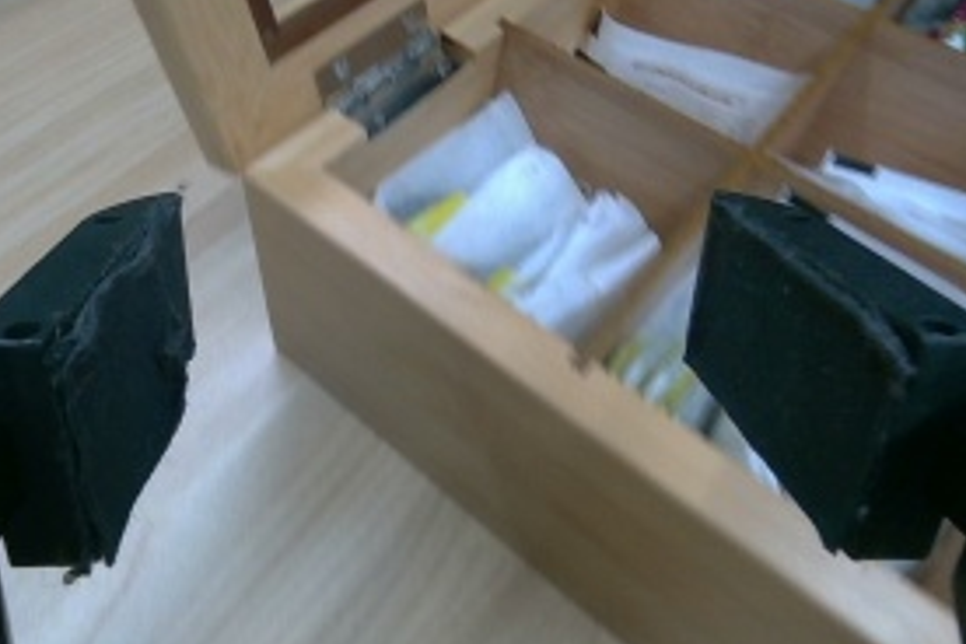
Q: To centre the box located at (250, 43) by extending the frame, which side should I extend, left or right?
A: left
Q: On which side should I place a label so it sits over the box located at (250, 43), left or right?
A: left
